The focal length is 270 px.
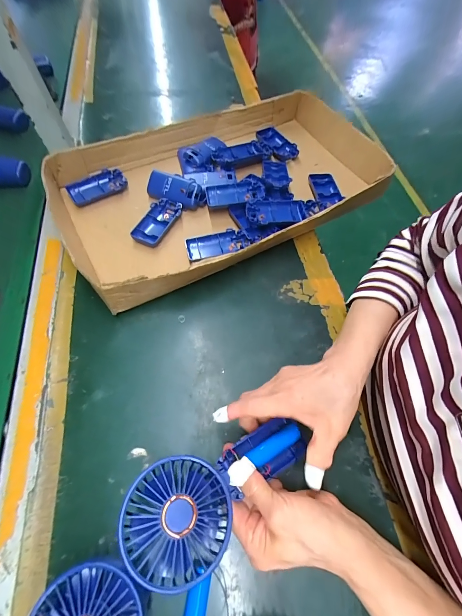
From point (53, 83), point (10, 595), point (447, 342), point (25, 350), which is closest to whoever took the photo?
point (447, 342)

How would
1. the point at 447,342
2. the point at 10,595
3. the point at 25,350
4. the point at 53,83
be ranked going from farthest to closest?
the point at 53,83 > the point at 25,350 > the point at 10,595 > the point at 447,342

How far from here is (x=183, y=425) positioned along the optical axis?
31.2cm

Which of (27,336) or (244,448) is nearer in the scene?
(244,448)

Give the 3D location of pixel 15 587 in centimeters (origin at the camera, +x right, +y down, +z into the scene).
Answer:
(-19.1, 24.8, 23.5)

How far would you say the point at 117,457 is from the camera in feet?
0.95

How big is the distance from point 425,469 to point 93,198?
563 millimetres

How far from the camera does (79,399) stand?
12.47 inches

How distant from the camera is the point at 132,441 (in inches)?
11.76

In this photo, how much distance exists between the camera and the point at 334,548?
196 mm

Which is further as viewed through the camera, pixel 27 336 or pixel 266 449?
pixel 27 336

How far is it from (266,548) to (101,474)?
0.18m

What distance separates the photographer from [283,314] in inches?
15.03

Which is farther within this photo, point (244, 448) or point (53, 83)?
point (53, 83)

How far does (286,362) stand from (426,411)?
0.529 ft

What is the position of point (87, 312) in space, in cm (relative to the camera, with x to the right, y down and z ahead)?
(-19.5, 0.7, 37.6)

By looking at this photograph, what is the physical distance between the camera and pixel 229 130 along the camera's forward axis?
0.61m

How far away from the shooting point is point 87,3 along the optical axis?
3.214 ft

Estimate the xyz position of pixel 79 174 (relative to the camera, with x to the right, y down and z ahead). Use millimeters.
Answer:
(-261, -228, 487)

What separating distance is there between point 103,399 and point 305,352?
25.5 cm

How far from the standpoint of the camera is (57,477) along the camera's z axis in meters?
0.28

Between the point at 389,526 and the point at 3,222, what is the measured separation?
748 millimetres

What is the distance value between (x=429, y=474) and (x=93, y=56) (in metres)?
1.12
